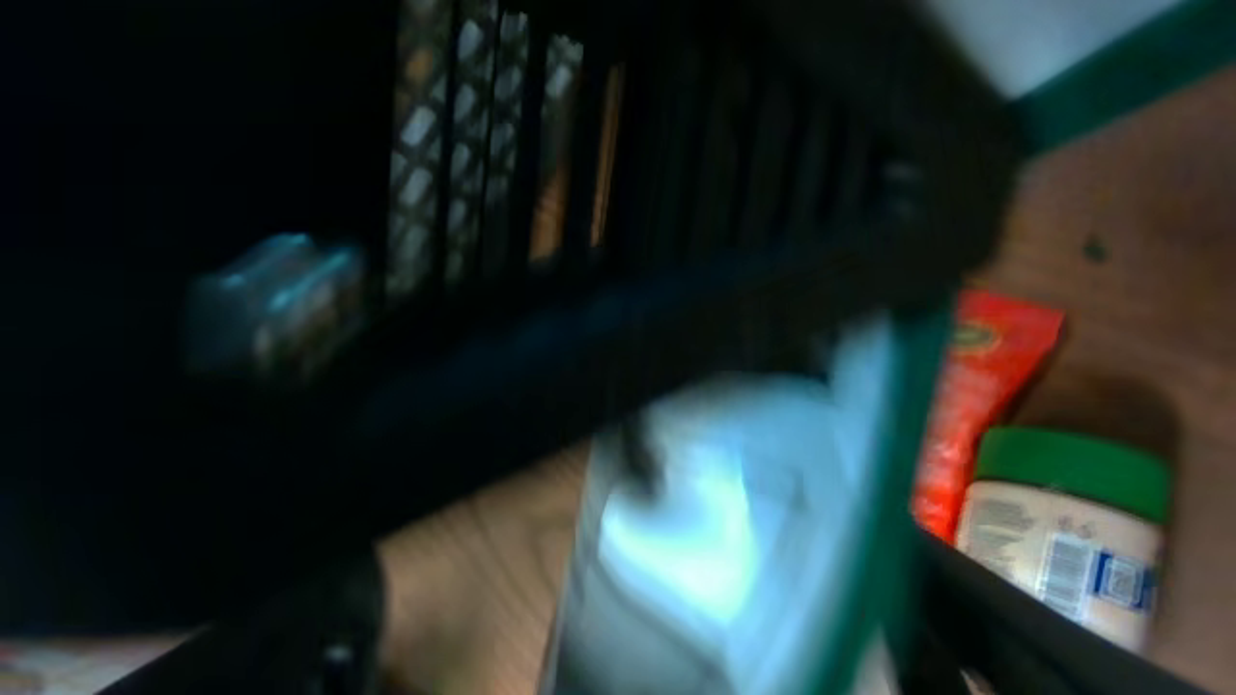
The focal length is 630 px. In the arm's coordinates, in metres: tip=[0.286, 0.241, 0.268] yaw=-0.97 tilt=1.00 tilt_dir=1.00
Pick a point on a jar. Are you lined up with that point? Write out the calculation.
Jar: pixel (1067, 495)
Where the gripper would land if it went straight down: (906, 631)
Error right in the picture ≈ 0.077 m
Error up in the picture ≈ 0.045 m
Picture right, in the arm's axes = (cos(yaw), sin(yaw)) = (cos(-0.97), sin(-0.97)) = (0.565, -0.825)
Picture up, in the arm's axes = (-sin(yaw), cos(yaw)) = (0.825, 0.565)
Move = error right × picture right + error up × picture up = 0.077 × (0.565, -0.825) + 0.045 × (0.825, 0.565) = (0.081, -0.038) m
New position = tip + move = (0.286, 0.241) + (0.081, -0.038) = (0.367, 0.203) m
Length of the move = √(0.081² + (-0.038)²) = 0.089 m
Lined up (within 0.02 m)? 0.089 ≥ 0.02, so no
